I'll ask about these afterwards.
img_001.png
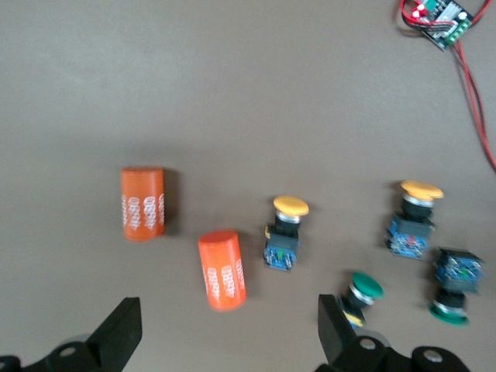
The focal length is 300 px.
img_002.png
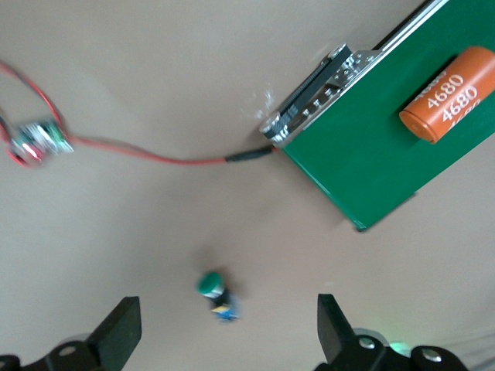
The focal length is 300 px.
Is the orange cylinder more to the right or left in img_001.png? Left
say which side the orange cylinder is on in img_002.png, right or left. Right
